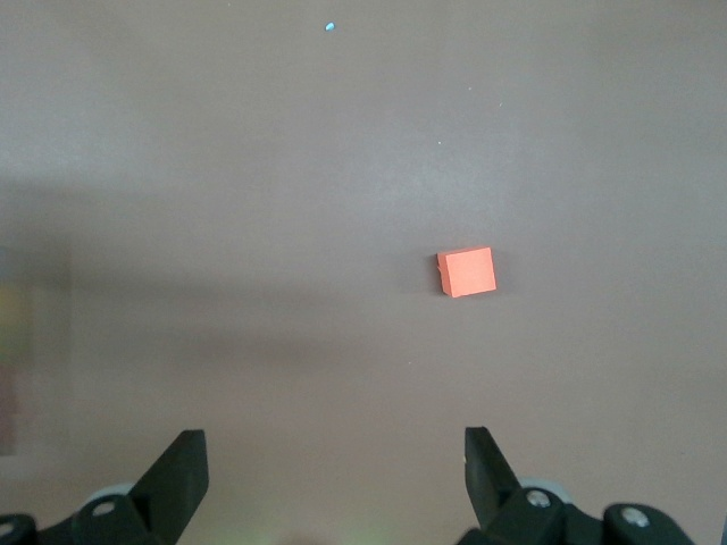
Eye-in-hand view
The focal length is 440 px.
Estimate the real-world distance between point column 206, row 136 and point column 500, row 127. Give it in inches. ~16.6 inches
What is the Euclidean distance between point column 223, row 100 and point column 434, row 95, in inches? roughly 11.8 inches
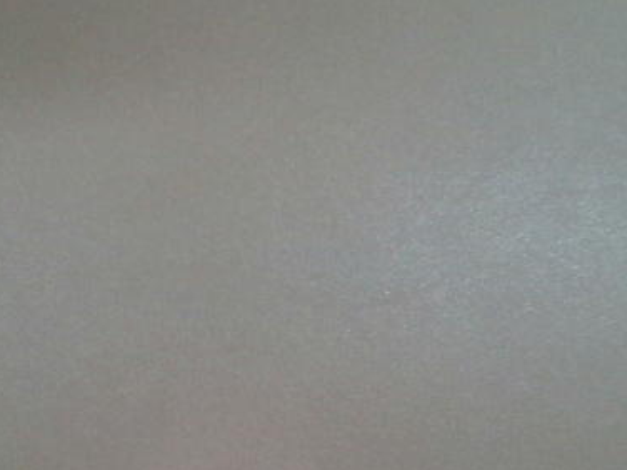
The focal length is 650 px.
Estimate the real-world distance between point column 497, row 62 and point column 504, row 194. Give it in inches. ~1.8 inches
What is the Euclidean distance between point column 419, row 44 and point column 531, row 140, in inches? roughly 1.9 inches
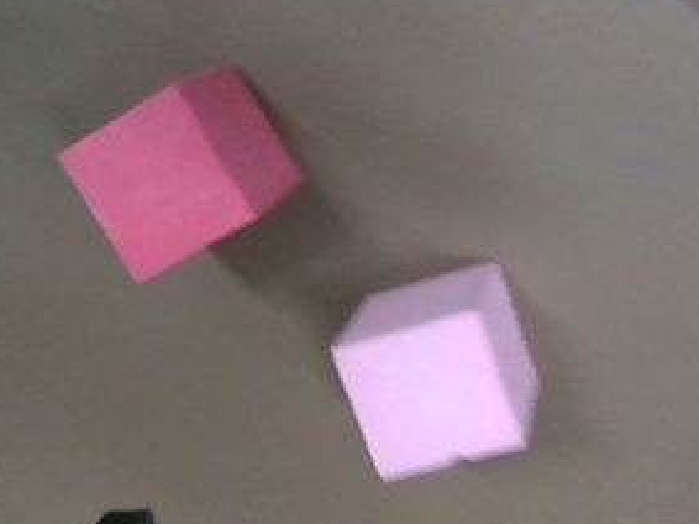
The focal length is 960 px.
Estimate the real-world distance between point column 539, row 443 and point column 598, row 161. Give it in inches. ~5.3 inches
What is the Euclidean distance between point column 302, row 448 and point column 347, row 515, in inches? roughly 1.6 inches
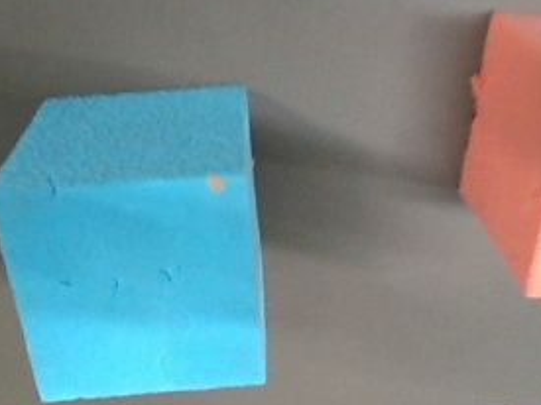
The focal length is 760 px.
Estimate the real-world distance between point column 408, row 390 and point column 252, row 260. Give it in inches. ~4.9 inches
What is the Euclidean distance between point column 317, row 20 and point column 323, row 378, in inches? roughly 5.1 inches
